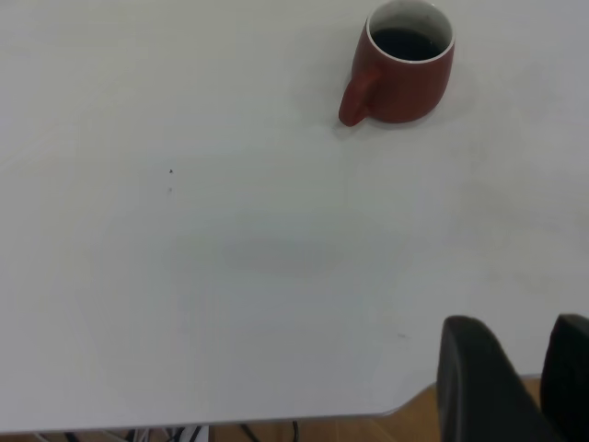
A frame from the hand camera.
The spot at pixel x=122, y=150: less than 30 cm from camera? no
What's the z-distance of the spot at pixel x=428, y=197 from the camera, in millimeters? 535 mm
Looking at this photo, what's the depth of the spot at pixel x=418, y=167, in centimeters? 55.0 cm
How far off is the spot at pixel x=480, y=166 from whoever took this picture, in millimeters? 549 mm
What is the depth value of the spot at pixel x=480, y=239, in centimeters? 51.6 cm
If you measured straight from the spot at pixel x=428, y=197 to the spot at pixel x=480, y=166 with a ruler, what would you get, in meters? 0.063 m
